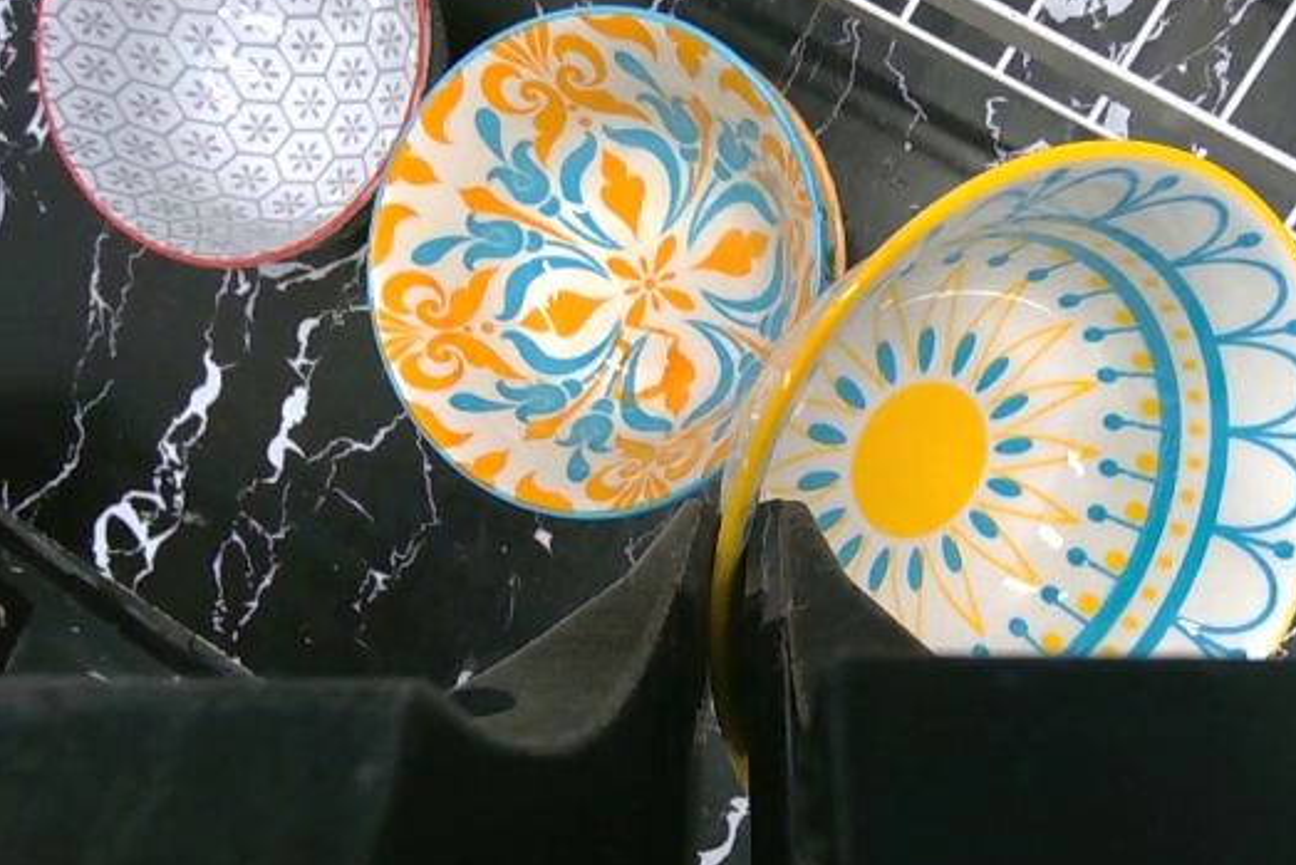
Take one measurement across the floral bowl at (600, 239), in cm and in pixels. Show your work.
Actual span ≈ 12.0 cm
Edge pixels: (463, 470), (712, 38)
Span in the image = sqrt((712 - 463)^2 + (470 - 38)^2) = 499 px
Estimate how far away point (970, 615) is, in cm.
19.9
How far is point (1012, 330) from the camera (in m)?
0.189
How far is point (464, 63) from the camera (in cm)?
23.8
